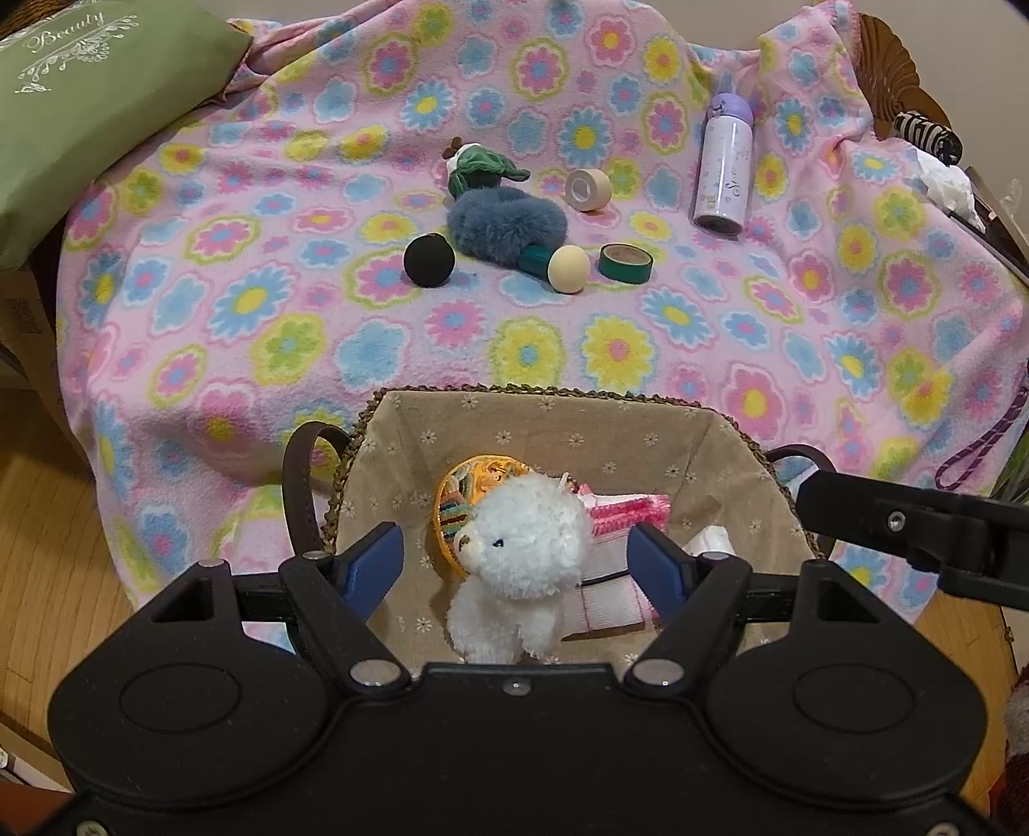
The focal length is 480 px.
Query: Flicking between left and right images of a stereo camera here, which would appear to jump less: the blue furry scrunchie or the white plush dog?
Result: the blue furry scrunchie
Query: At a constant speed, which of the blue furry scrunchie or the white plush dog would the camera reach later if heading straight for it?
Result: the blue furry scrunchie
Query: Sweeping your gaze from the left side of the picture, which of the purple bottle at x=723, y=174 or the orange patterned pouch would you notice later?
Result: the purple bottle
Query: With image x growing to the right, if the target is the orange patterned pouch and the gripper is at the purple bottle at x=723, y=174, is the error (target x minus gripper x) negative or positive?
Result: negative
